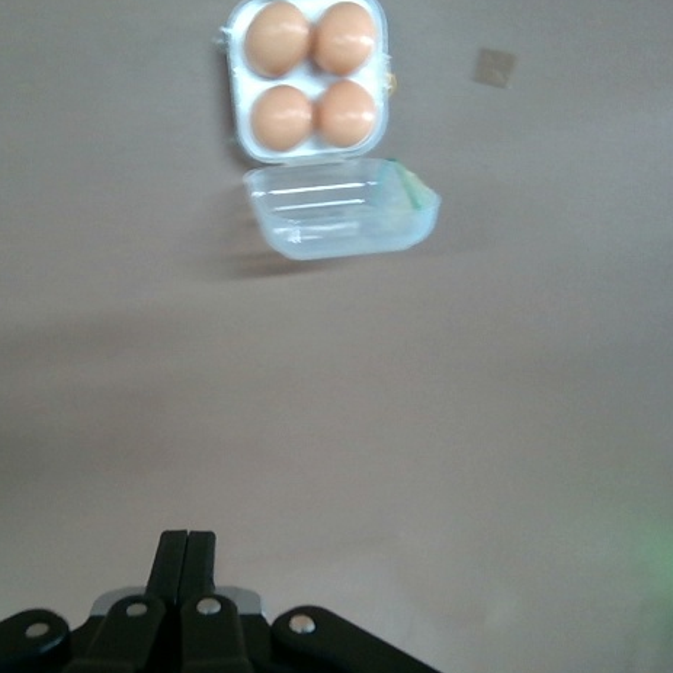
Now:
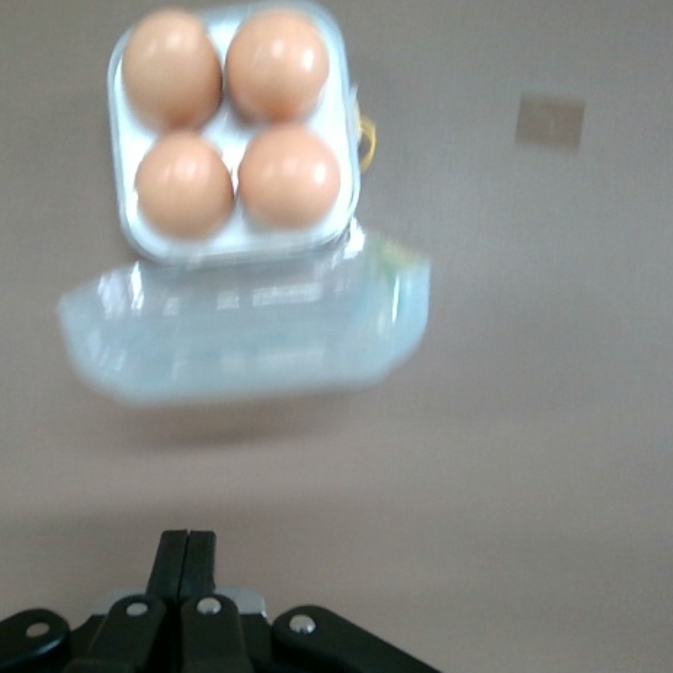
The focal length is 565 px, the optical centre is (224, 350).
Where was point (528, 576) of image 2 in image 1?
[447, 337]
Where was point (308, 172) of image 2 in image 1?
[360, 110]
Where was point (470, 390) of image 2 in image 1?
[428, 236]
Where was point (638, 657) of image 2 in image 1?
[493, 373]
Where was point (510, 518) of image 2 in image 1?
[441, 307]
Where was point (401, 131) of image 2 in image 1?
[405, 70]
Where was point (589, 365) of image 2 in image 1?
[493, 222]
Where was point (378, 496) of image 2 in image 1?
[373, 298]
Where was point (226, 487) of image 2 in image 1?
[288, 296]
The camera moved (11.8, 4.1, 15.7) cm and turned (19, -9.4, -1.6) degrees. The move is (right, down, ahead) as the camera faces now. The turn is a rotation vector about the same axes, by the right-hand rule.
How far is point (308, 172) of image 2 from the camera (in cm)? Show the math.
In image 1: (360, 110)
Lens distortion: small
With the camera's turn undone = (360, 110) rotated by (-19, 9.4, 1.6) degrees = (452, 309)
Parallax in x = 452 - 308 = 144 px
Pixels from centre = 452 - 224 = 228 px
Depth = (focal length · move right - pixels from centre · move ahead) / parallax = (565 · 11.8 - 228 · 15.7) / 144 = (6667 - 3579.6) / 144 = 3087.4 / 144 = 21.4 cm
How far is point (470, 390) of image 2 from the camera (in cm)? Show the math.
In image 1: (428, 236)
Lens distortion: small
With the camera's turn undone = (428, 236) rotated by (-19, 9.4, 1.6) degrees = (539, 432)
Parallax in x = 539 - 470 = 69 px
Pixels from centre = 539 - 224 = 315 px
Depth = (focal length · move right - pixels from centre · move ahead) / parallax = (565 · 11.8 - 315 · 15.7) / 69 = (6667 - 4945.5) / 69 = 1721.5 / 69 = 24.9 cm
